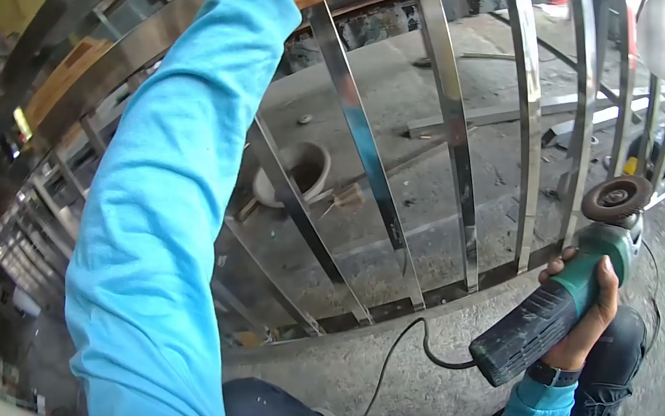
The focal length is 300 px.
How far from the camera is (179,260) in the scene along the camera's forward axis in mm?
180

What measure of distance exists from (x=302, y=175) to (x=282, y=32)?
0.903 m

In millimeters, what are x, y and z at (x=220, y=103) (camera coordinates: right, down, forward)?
(-81, -73, 196)

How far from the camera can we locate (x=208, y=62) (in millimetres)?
173

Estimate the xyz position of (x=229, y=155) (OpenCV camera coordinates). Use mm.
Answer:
(-79, -39, 217)

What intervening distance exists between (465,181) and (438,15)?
9.45 inches

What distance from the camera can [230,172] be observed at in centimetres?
22.6

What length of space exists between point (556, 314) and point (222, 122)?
0.331 m

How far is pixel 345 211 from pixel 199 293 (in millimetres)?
885

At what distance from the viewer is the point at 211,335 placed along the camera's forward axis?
20.2cm

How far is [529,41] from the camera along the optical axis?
0.279 meters

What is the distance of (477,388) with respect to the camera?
1.940 ft

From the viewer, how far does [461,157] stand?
38.8 centimetres

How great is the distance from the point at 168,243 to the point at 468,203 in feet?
1.379

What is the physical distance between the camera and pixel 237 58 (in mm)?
182

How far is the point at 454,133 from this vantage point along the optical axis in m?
0.366

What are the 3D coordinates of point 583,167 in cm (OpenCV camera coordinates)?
(44.4, -6.3, 39.1)
